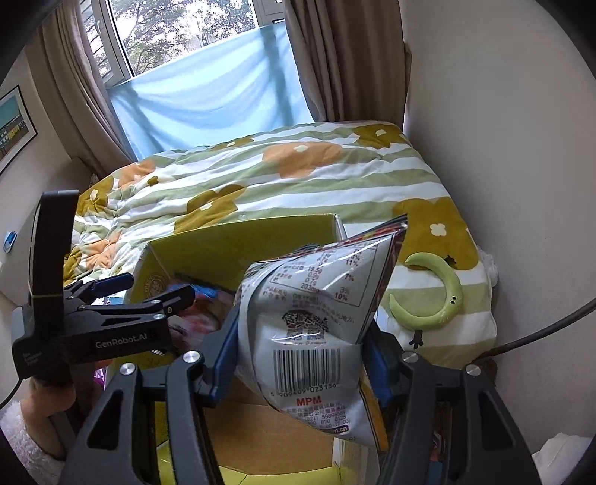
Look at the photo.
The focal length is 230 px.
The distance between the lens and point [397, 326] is 439 mm.
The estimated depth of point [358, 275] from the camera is 87 mm.
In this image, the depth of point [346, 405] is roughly 84 mm.
